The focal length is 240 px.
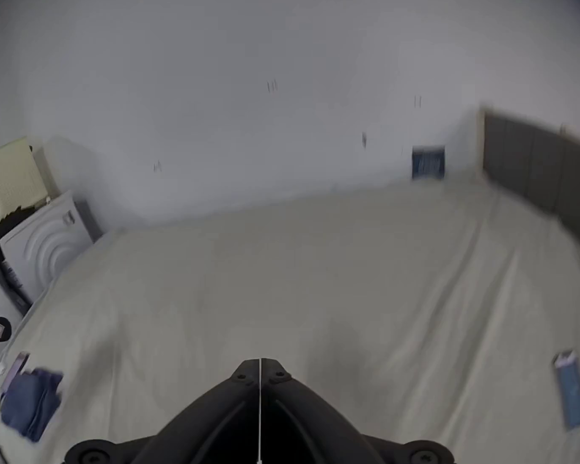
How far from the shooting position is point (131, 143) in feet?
3.321

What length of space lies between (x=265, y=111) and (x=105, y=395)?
108.7 centimetres

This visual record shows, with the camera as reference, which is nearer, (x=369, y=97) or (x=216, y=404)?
(x=216, y=404)

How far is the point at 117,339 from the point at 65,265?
3.086ft

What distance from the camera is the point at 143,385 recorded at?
1.059 feet

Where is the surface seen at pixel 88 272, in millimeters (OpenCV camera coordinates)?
(-828, 145, 745)

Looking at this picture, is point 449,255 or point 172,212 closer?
point 449,255

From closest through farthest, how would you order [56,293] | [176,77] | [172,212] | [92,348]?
[92,348]
[56,293]
[176,77]
[172,212]

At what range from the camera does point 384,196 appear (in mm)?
879

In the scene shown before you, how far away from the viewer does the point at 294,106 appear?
3.068ft

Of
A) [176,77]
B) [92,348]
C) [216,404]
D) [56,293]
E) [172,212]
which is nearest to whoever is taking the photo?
[216,404]

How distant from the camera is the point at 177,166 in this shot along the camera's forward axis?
42.10 inches

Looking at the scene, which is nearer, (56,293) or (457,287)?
(457,287)

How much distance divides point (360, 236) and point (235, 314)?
1.304 ft

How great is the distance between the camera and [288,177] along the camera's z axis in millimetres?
1074

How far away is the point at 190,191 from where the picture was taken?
1.128 m

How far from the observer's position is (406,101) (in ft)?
2.899

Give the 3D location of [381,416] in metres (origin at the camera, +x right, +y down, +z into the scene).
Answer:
(0.139, 0.249, 0.255)

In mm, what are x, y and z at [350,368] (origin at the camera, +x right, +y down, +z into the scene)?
(102, 211, 332)

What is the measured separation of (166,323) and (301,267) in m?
0.348

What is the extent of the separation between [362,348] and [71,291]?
39.29 inches

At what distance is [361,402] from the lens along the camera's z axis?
0.279 m

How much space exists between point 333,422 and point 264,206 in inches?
37.85
